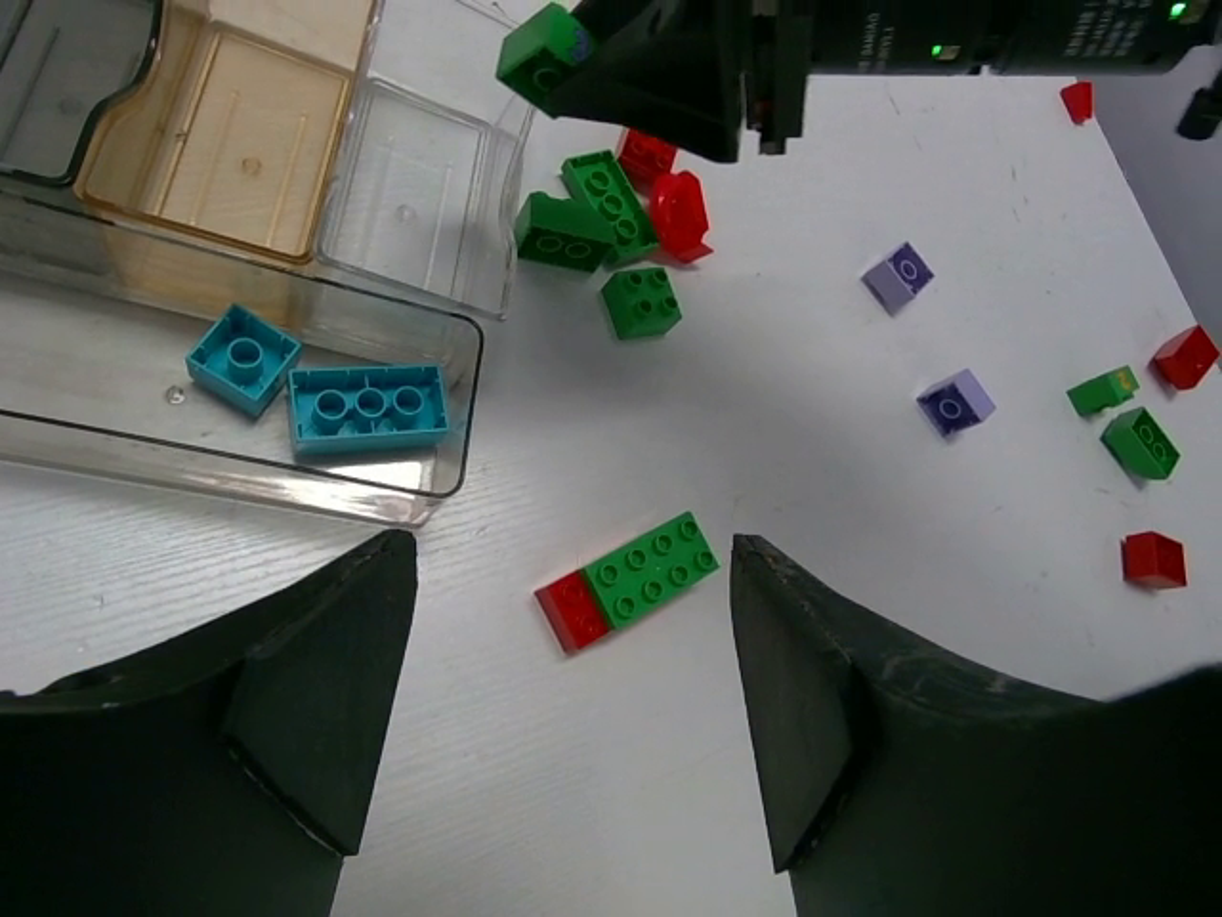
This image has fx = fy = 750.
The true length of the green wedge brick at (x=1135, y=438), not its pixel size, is 54 millimetres.
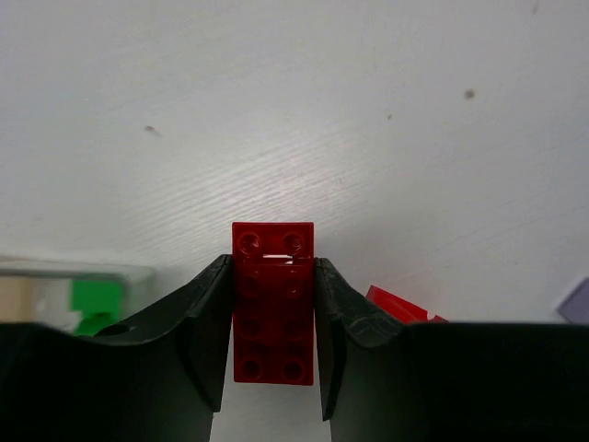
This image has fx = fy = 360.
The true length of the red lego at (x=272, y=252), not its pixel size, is 60 millimetres.
